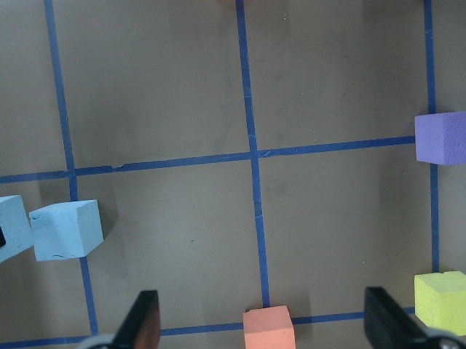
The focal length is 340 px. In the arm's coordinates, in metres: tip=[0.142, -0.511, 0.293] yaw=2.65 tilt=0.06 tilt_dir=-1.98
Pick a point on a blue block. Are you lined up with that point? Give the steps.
Blue block: at (67, 229)
Where the gripper would land: (245, 206)
Error right in the image ≈ -0.209 m
Error up in the image ≈ -0.014 m
Image right, in the arm's axes = (cos(yaw), sin(yaw)) = (cos(2.65), sin(2.65)) = (-0.882, 0.472)
Image up, in the arm's axes = (-sin(yaw), cos(yaw)) = (-0.472, -0.882)
Move = error right * image right + error up * image up = -0.209 * (-0.882, 0.472) + (-0.014) * (-0.472, -0.882) = (0.191, -0.086) m
Goal = tip + move = (0.142, -0.511) + (0.191, -0.086) = (0.333, -0.597) m
Length of the move = sqrt(0.191^2 + (-0.086)^2) = 0.209 m
Lined up (within 0.02 m)? 0.209 >= 0.02, so no
